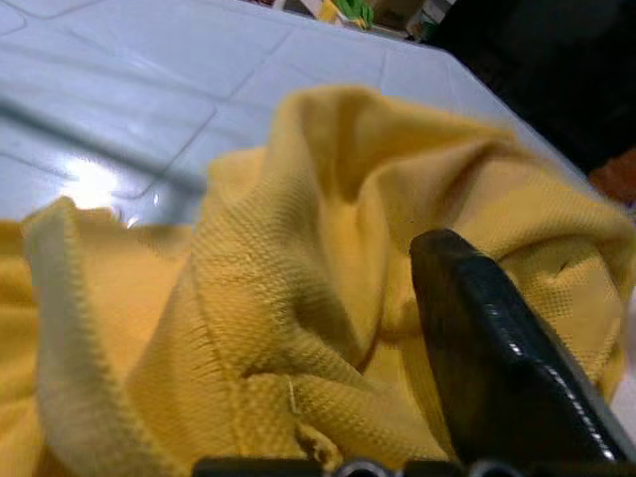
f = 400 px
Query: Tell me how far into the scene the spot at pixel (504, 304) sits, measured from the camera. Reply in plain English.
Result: Depth: 6.4 cm.
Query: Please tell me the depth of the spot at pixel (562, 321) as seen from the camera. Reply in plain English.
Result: I'd estimate 9.5 cm.
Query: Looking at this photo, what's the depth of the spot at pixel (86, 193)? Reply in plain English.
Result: That's 15.5 cm.
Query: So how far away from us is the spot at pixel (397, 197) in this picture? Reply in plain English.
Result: Approximately 13.9 cm.
